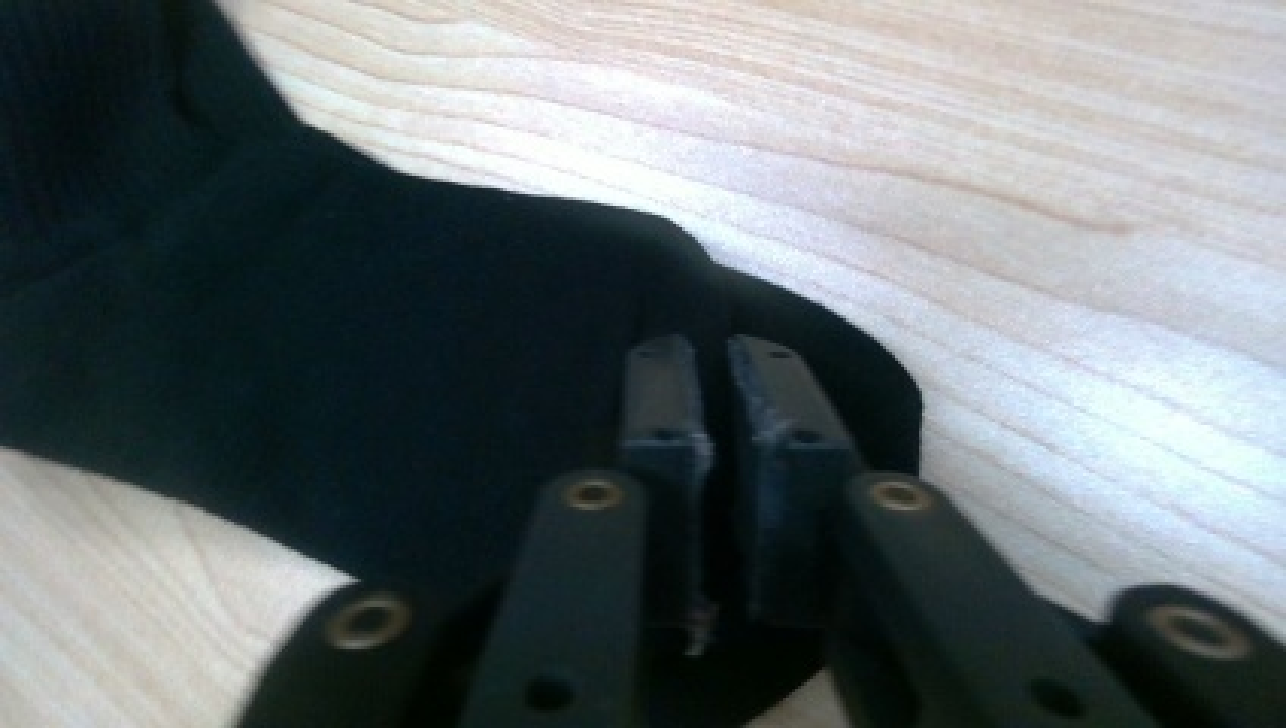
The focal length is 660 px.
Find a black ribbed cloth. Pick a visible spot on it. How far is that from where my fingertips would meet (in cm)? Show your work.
Where the fingertips would meet: pixel (694, 402), depth ≈ 11.2 cm
Black ribbed cloth: pixel (319, 338), depth ≈ 13.0 cm
Forward = object depth − fingertip depth = 13.0 − 11.2 = 1.8 cm
Right of the fingertips ≈ -7.2 cm
Down from the fingertips ≈ -1.1 cm
Distance = √(forward² + right² + down²) = √(1.8² + (-7.2)² + (-1.1)²) = 7.5 cm
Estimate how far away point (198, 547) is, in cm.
13.5
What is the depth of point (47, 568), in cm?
14.2
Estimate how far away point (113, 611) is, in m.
0.14
